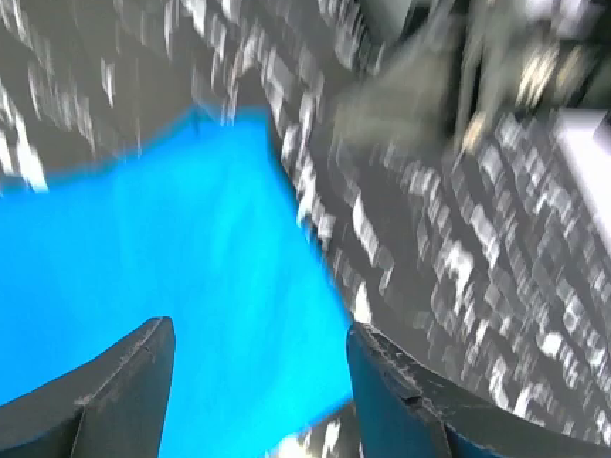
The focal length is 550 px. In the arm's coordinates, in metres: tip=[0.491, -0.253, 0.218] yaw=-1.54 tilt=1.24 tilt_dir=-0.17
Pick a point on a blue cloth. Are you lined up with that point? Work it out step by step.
Blue cloth: pixel (33, 280)
Spot straight below the gripper: (84, 395)
Error right in the image ≈ -0.040 m
Error up in the image ≈ 0.054 m
Image right, in the arm's axes = (cos(yaw), sin(yaw)) = (cos(-1.54), sin(-1.54)) = (0.031, -1.000)
Image up, in the arm's axes = (-sin(yaw), cos(yaw)) = (1.000, 0.031)
Move = error right × image right + error up × image up = -0.040 × (0.031, -1.000) + 0.054 × (1.000, 0.031) = (0.053, 0.042) m
New position = tip + move = (0.491, -0.253) + (0.053, 0.042) = (0.544, -0.211) m
Length of the move = √(0.053² + 0.042²) = 0.068 m
Lined up (within 0.02 m)? 0.068 ≥ 0.02, so no
